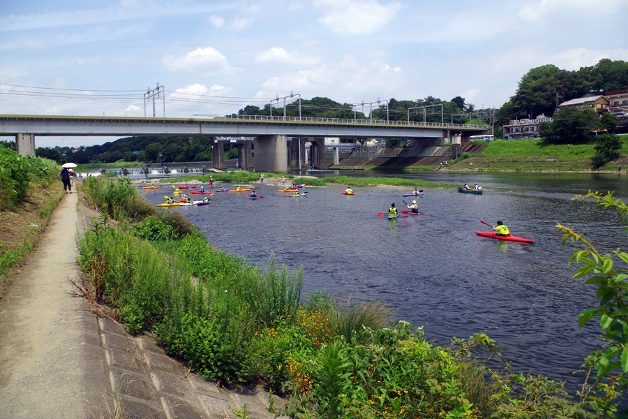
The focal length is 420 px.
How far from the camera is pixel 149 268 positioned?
7906mm

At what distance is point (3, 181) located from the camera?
44.5ft

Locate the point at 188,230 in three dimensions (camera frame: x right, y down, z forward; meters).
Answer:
(-5.71, 0.97, 19.09)

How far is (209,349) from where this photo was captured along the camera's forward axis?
6441 mm

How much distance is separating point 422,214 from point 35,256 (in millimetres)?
26294

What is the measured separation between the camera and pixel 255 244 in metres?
21.5

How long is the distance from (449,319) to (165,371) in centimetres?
836

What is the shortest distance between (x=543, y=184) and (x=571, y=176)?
47.9 ft

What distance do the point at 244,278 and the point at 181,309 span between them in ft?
9.71

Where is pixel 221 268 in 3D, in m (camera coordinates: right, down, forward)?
(-2.73, 1.74, 12.37)

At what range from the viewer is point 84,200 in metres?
20.6

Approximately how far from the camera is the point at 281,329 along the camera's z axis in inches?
312

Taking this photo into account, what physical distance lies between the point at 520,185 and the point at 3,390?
55818mm

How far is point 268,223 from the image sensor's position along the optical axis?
28297 mm

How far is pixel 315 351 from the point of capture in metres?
7.50

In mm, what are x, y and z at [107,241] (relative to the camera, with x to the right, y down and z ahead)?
(-4431, 697, 8992)

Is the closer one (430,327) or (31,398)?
(31,398)

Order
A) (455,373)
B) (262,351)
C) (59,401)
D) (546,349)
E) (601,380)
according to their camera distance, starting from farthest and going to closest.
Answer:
(546,349)
(601,380)
(262,351)
(455,373)
(59,401)

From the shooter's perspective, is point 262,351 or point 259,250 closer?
point 262,351

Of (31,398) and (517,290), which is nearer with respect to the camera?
(31,398)

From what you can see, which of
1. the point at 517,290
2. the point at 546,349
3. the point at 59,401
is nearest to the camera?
the point at 59,401

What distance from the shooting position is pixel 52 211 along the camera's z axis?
16281mm

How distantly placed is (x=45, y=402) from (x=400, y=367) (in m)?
4.61
